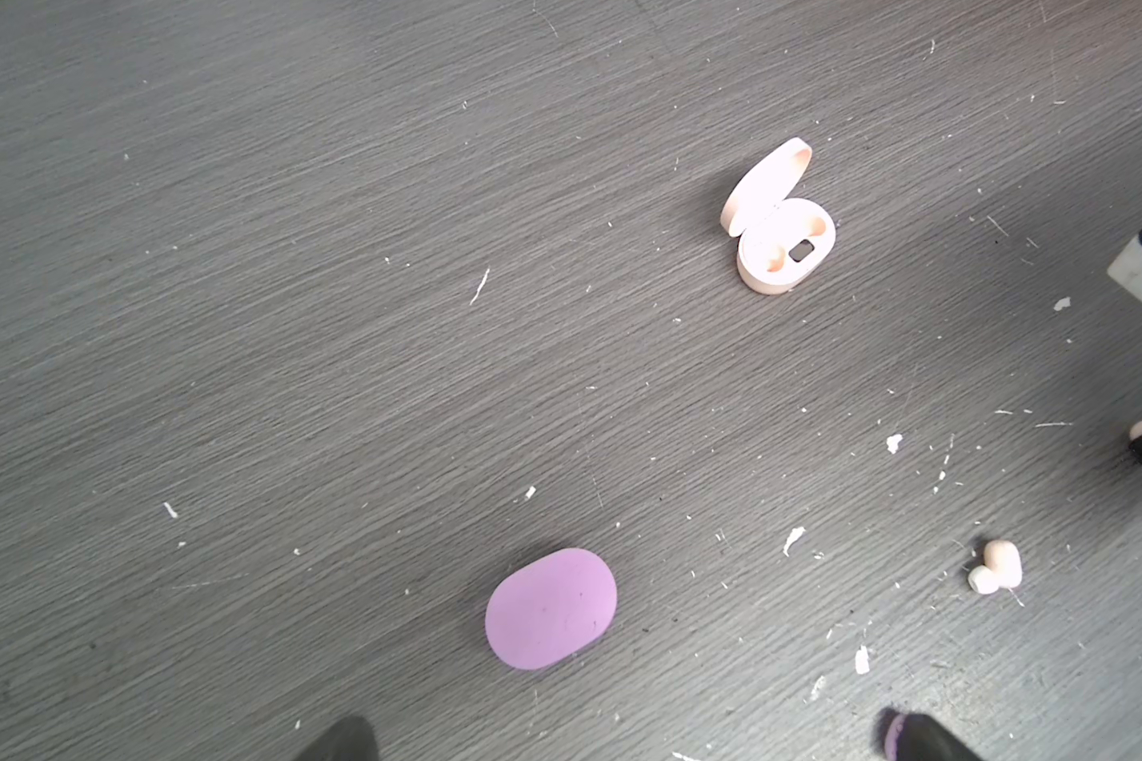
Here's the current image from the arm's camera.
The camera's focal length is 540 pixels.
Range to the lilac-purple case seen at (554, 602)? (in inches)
9.3 in.

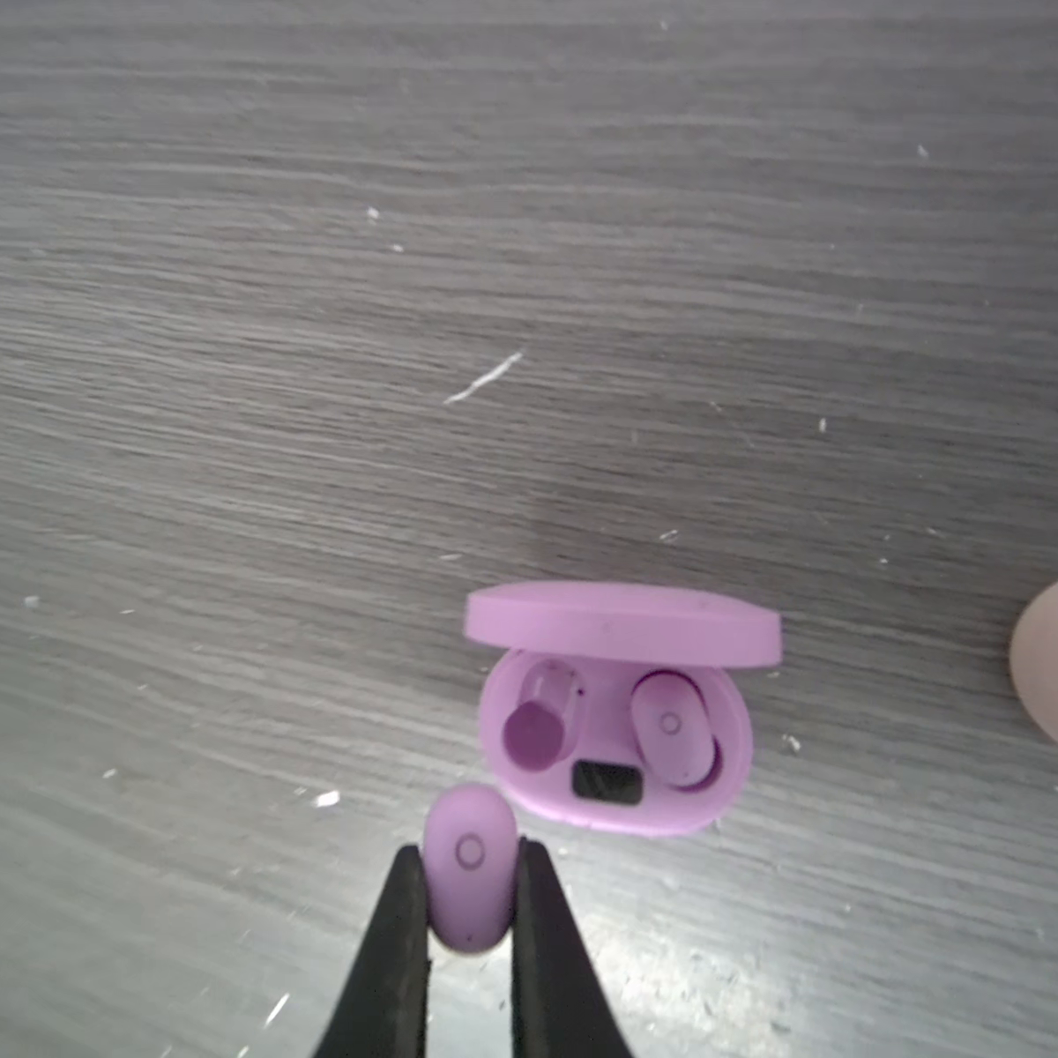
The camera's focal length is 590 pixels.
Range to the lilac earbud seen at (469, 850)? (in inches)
3.4 in.

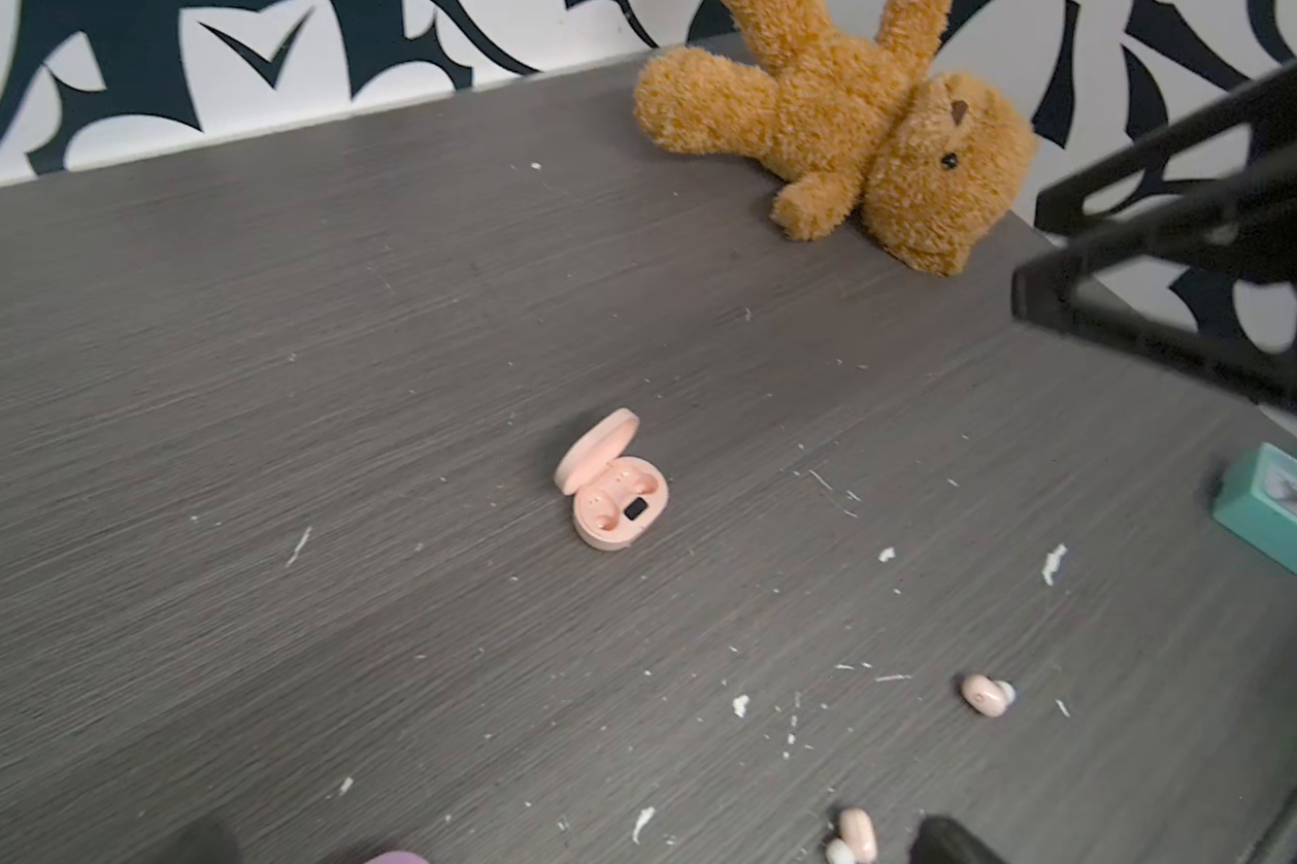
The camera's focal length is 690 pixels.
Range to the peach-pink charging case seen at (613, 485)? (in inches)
15.4 in.

